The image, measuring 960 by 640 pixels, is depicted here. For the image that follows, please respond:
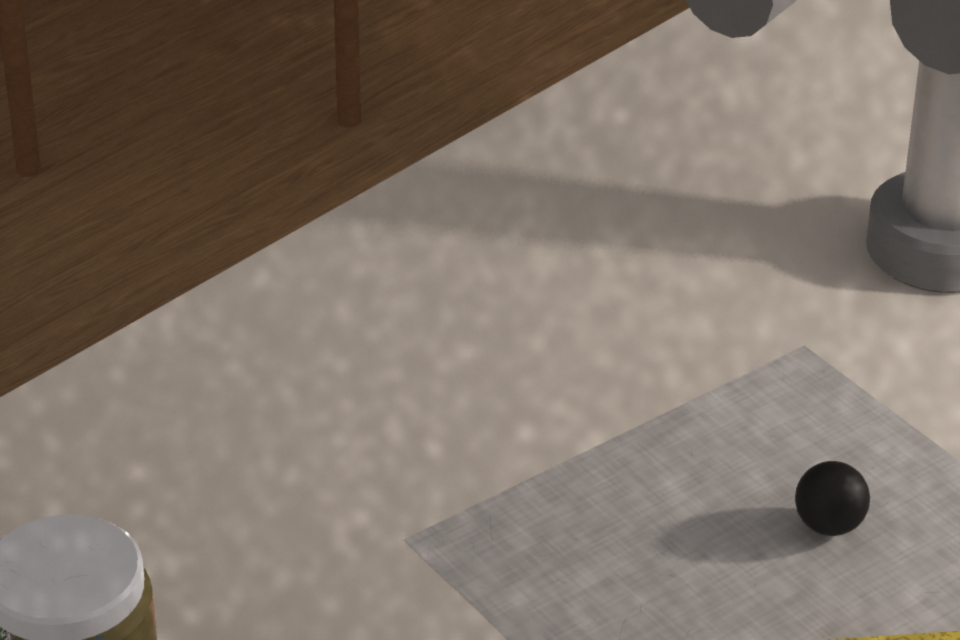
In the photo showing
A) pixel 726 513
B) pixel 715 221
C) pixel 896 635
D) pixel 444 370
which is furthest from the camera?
pixel 715 221

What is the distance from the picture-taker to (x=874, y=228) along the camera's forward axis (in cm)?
161.5

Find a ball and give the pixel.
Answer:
(832, 498)

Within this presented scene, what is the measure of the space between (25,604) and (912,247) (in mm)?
631

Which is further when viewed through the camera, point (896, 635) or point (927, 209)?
point (927, 209)

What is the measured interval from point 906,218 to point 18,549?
62.8 cm

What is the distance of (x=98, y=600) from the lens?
1.194m

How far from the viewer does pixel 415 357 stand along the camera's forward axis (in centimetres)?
155.5

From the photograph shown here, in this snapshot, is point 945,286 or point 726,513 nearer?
point 726,513

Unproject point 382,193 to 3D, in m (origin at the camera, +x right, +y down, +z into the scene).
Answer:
(-0.061, -0.080, 1.686)

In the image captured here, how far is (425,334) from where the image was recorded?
1572 mm

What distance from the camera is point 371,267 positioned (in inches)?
63.95

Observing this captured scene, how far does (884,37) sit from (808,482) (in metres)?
0.515

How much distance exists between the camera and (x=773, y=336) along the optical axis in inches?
61.91

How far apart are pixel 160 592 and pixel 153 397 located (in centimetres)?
16.2

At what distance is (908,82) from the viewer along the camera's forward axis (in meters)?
1.793

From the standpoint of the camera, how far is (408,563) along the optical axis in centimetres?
141.6

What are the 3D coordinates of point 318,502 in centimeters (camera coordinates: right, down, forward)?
(-8.8, 9.9, 145.4)
